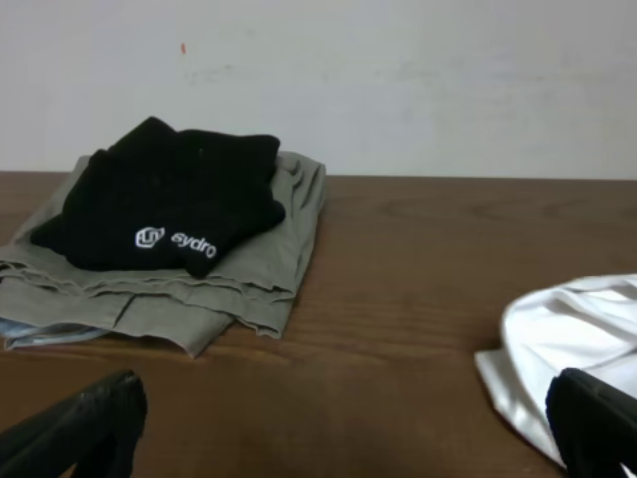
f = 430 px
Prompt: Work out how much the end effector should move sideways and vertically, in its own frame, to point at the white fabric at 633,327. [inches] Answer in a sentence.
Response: The sideways and vertical offset from the gripper's axis to the white fabric at 633,327 is 7.3 inches right and 4.0 inches down.

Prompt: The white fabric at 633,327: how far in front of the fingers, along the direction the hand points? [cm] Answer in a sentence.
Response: The along-axis distance from the fingertips to the white fabric at 633,327 works out to 15.4 centimeters.

